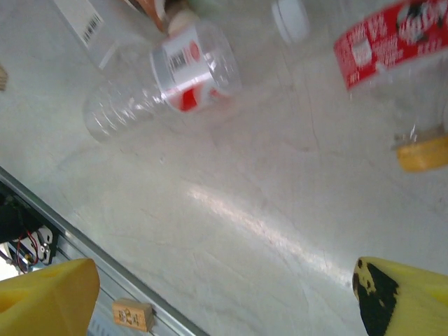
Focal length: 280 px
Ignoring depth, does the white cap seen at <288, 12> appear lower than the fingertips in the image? no
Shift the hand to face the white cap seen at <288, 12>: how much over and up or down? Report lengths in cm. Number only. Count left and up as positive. [-4.4, +8.6]
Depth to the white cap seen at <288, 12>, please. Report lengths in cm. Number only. 18.5
